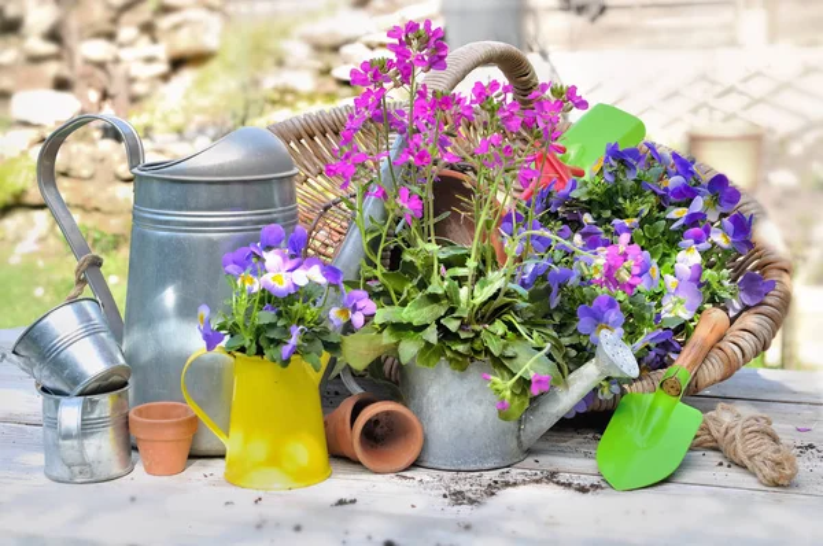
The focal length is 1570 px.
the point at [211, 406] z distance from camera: 1.3 m
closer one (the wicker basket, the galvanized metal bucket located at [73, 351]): the galvanized metal bucket
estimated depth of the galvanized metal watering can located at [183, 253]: 1.3 m
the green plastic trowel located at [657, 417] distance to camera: 1.3 m
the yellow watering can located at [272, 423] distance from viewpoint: 1.2 m
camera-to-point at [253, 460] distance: 1.2 m
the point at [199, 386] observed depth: 1.3 m
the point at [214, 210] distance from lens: 1.3 m
